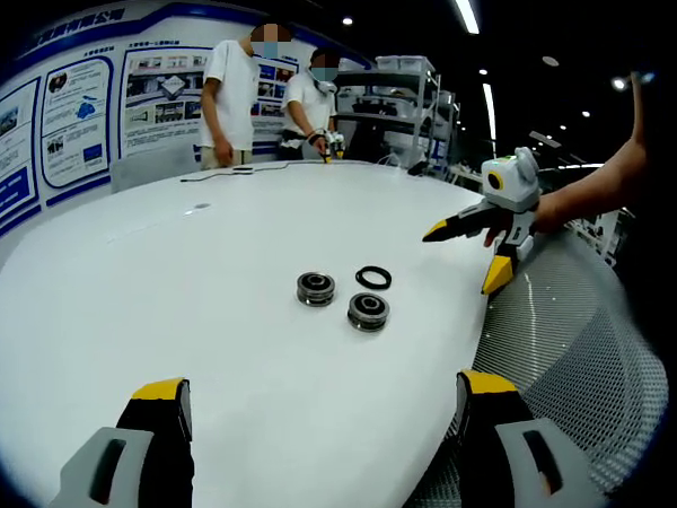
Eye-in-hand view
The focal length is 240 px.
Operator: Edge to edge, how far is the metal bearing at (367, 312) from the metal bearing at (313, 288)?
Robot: 2.3 cm.
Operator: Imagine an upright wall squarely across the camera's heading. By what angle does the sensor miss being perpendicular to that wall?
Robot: 62°.
